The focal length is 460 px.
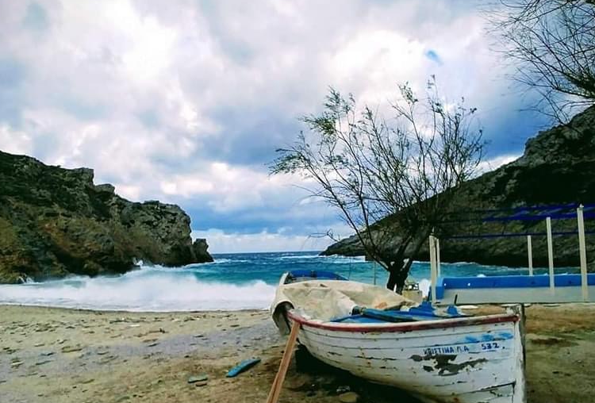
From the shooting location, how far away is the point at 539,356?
258 inches

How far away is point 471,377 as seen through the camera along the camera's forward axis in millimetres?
3865

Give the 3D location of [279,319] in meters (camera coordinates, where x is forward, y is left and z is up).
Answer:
(6.62, 0.26, -1.73)

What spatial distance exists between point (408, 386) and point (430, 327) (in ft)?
2.73

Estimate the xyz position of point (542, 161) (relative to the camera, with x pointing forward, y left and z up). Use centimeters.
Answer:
(3324, -1759, 284)

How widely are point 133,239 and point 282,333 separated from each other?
4501cm

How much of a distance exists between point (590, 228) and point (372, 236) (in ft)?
120

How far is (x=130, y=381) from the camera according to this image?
248 inches

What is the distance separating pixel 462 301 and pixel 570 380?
6958 mm

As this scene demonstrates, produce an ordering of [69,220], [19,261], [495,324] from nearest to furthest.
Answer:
1. [495,324]
2. [19,261]
3. [69,220]

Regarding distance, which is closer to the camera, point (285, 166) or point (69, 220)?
point (285, 166)

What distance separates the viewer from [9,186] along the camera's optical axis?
38402 millimetres

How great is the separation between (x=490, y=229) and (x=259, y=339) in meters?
43.3

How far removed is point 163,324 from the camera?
476 inches

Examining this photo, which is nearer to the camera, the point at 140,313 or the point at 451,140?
the point at 451,140

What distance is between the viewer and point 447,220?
9.88m

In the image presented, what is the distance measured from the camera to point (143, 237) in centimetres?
5009

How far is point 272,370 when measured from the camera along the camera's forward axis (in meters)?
6.58

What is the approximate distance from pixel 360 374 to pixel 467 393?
1.21 m

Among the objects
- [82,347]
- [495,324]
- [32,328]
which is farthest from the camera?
[32,328]

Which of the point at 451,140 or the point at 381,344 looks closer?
the point at 381,344

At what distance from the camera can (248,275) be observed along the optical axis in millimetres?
41908

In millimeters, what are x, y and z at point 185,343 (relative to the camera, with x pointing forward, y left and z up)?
(8960, 2242, -2846)
